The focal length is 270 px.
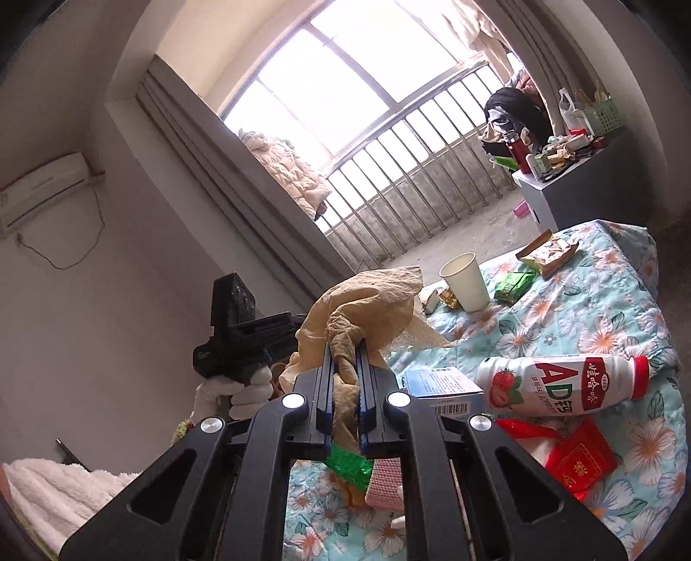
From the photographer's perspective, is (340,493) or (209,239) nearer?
(340,493)

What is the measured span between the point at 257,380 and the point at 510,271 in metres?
0.45

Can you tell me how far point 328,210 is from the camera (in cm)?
255.7

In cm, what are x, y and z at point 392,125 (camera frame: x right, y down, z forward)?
(41.9, -133.6, 191.2)

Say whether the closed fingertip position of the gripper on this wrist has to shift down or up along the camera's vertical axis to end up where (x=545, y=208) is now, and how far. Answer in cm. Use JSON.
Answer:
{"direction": "up", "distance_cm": 32.9}

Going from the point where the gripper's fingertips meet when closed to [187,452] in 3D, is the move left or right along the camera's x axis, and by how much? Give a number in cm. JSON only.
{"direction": "left", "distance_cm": 4.3}

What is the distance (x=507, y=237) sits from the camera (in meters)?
1.40

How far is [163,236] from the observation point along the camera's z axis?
1.25 meters

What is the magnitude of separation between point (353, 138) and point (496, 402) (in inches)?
95.37

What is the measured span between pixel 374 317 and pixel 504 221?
1881 mm

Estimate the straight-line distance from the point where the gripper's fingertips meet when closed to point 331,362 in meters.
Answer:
0.03

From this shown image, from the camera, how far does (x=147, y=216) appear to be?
120.8 centimetres

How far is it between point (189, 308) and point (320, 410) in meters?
1.70

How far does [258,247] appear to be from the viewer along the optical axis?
4.805 feet

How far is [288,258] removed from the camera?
1477 mm

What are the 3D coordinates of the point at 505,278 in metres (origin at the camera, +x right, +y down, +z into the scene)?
(0.281, -0.011, 0.397)

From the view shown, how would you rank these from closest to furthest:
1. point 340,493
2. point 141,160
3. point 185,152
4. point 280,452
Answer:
point 280,452, point 340,493, point 141,160, point 185,152

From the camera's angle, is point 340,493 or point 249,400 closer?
point 249,400

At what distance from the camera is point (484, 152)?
1781mm

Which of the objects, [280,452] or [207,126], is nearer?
[280,452]

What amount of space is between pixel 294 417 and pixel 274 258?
1486 mm

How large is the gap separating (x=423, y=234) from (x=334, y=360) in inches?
96.46

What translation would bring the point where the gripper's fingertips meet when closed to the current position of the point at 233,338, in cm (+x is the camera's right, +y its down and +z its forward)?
(-11.5, 1.9, 12.9)

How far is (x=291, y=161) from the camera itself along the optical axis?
6.635ft

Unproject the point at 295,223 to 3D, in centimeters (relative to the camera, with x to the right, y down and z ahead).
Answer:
(-24.6, -32.3, 135.5)

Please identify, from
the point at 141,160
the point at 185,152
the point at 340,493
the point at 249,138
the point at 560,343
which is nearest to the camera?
the point at 560,343

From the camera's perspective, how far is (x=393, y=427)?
2.69 inches
